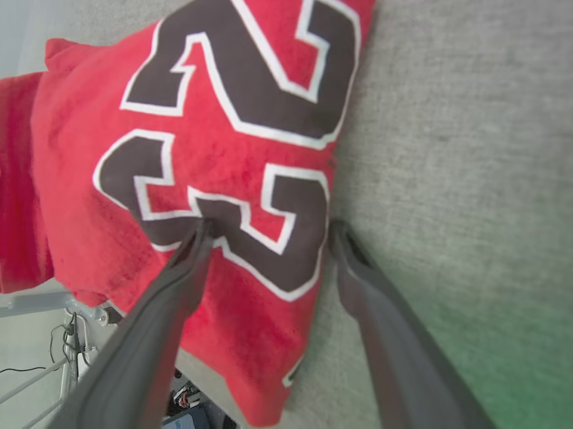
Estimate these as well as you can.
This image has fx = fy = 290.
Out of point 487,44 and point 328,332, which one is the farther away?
point 328,332

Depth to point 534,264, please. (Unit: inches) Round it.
~3 inches

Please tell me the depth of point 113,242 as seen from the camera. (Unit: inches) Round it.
~5 inches

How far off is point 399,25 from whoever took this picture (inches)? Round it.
~3 inches

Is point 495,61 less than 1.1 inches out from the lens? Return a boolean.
false

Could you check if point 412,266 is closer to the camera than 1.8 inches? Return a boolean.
false

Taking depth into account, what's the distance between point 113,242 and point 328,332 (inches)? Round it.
~4 inches

